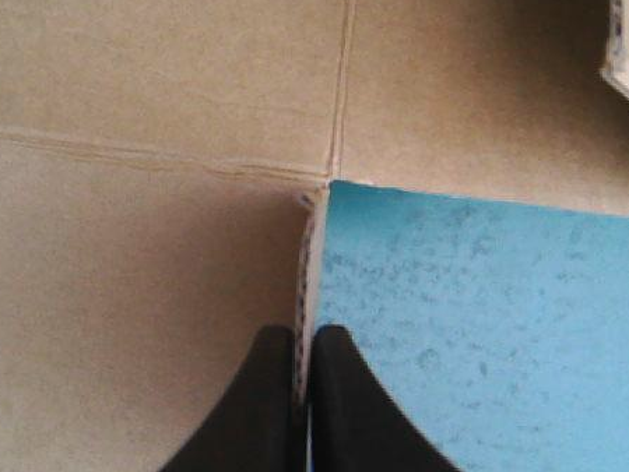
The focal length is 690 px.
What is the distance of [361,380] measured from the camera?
0.326 ft

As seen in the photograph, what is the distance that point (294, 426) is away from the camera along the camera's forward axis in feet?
0.34

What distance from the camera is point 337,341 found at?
0.368 feet

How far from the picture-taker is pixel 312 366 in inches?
4.22
